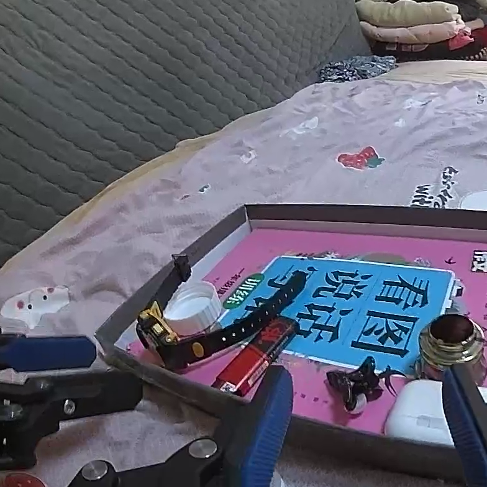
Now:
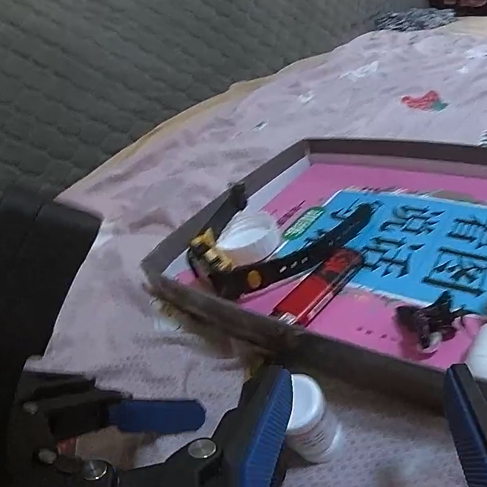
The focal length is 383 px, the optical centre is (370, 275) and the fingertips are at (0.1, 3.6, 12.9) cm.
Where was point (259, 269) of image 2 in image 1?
[201, 341]
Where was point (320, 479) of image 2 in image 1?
out of view
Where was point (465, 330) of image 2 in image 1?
[390, 389]
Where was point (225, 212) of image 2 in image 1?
[170, 283]
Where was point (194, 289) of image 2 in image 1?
[144, 361]
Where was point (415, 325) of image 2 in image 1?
[342, 390]
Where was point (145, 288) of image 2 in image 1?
[101, 357]
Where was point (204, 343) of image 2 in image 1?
[157, 409]
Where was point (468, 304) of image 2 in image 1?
[393, 365]
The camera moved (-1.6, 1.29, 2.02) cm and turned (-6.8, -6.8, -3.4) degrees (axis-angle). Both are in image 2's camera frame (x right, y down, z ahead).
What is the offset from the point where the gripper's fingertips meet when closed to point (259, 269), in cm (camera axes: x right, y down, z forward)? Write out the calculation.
Match in image 1: (201, 341)
Lens distortion: too large to triangulate
Estimated depth ≈ 23.0 cm
Right of the camera ≈ -6.9 cm
Down from the camera ≈ -0.4 cm
Offset = (right, down, depth) − fingertips = (-6.9, -0.4, 23.0) − (0.1, 3.6, 12.9) = (-7.0, -4.0, 10.1) cm
If I closed now, would that point be between the fingertips? no
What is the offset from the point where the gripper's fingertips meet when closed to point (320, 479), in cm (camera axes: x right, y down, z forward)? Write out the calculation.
Match in image 1: out of view, so can't triangulate
Estimated depth ≈ 15.9 cm
Right of the camera ≈ -2.3 cm
Down from the camera ≈ 9.5 cm
Offset = (right, down, depth) − fingertips = (-2.3, 9.5, 15.9) − (0.1, 3.6, 12.9) = (-2.4, 5.9, 3.0) cm
If I closed now, would that point be between the fingertips? no
